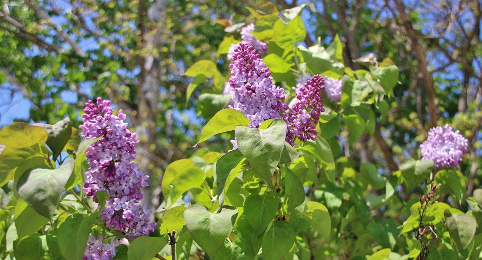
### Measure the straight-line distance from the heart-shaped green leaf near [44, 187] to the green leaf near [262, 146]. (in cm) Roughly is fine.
Around 25 cm.

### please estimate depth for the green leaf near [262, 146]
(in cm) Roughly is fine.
Around 69 cm.

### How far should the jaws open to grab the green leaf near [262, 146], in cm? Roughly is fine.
Around 6 cm.

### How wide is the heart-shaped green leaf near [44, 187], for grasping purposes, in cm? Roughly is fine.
Around 5 cm.

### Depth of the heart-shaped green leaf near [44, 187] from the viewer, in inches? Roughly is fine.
Around 28 in.

